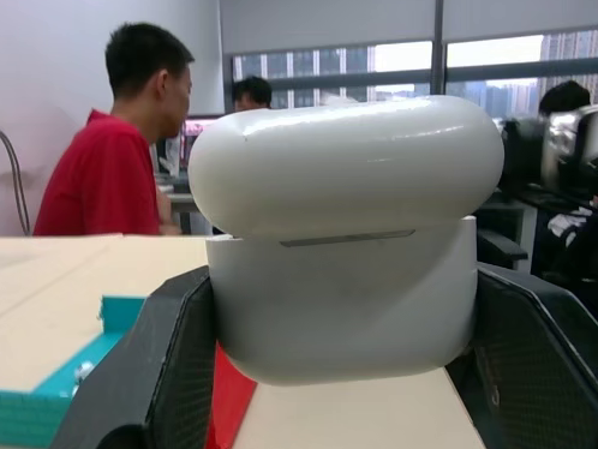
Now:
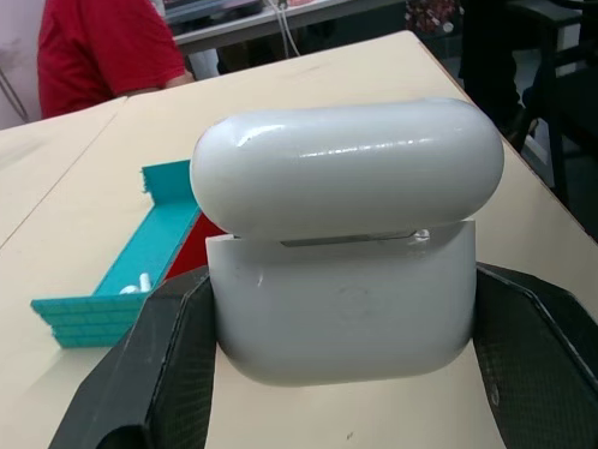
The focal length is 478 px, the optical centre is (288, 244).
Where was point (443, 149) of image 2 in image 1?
moved
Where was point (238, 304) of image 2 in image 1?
moved
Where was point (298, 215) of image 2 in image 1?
moved
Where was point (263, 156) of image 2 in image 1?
moved
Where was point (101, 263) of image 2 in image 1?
[51, 372]
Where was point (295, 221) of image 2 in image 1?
moved
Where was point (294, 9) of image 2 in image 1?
hidden
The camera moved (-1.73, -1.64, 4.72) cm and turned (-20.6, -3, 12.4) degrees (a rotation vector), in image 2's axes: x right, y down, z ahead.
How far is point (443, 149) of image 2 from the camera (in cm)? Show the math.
In image 1: it moved, so can't triangulate
Depth ≈ 7.5 cm
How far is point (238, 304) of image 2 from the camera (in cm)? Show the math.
In image 1: it moved, so can't triangulate
Depth ≈ 8.8 cm
